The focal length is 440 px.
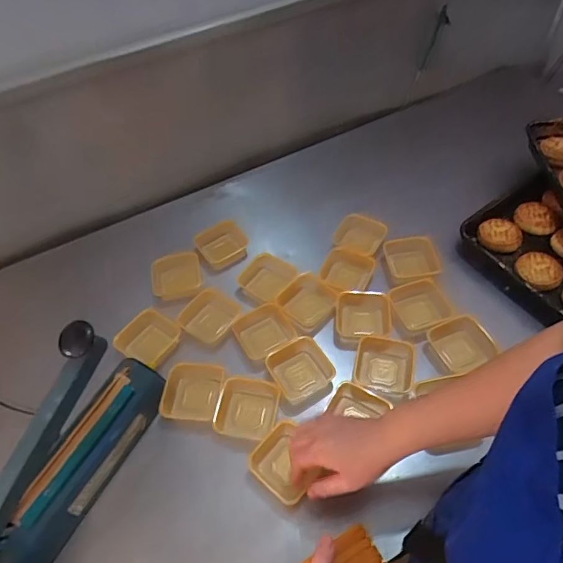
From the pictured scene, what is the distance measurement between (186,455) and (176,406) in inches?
2.99

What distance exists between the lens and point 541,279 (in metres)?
0.772

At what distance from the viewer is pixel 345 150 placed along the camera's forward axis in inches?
44.30

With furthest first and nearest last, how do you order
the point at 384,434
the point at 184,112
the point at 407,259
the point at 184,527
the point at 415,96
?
1. the point at 415,96
2. the point at 184,112
3. the point at 407,259
4. the point at 184,527
5. the point at 384,434

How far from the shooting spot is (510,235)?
2.709 feet

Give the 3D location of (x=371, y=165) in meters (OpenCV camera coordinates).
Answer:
(0.240, -0.308, 1.183)

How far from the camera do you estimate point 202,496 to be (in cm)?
64.4

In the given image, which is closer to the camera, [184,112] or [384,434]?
[384,434]

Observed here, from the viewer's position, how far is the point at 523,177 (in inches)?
35.72

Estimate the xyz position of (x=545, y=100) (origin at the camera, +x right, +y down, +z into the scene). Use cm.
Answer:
(81.2, -55.8, 136.9)

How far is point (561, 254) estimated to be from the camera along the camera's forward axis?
31.92 inches

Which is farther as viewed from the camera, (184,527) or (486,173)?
(486,173)

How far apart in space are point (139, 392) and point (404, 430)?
0.371m

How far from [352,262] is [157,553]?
0.542m

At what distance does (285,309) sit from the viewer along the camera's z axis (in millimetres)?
783

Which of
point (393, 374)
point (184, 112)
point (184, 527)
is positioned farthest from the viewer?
point (184, 112)

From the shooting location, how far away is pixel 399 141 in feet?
3.868

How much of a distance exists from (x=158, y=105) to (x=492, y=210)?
70.1cm

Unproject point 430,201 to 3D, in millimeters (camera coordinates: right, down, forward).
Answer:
(439, -236, 1312)

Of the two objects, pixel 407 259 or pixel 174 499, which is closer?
pixel 174 499

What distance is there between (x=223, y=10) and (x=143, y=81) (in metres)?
0.193

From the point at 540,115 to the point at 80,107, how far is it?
1.305 metres

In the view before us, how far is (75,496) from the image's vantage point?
1.929 feet
